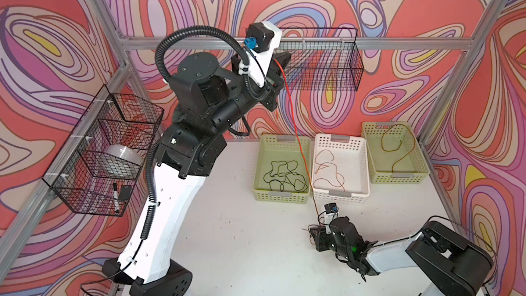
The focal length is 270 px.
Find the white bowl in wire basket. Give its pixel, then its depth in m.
(127, 156), 0.745 m
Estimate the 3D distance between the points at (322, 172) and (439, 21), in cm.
66.2
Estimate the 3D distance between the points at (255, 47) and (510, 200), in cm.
85.6
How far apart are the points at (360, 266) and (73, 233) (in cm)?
76.5
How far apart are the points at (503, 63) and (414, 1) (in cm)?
33.5
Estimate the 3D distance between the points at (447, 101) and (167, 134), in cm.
112.1
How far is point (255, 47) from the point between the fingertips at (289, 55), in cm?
13.6
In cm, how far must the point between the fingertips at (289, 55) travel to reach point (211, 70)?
20.2
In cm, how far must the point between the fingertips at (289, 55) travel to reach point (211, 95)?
20.4
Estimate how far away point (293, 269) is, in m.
0.855
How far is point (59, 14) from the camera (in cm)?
68.8
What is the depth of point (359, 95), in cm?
112.9
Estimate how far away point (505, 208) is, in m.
0.810
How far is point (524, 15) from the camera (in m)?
0.765
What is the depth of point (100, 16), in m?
0.826
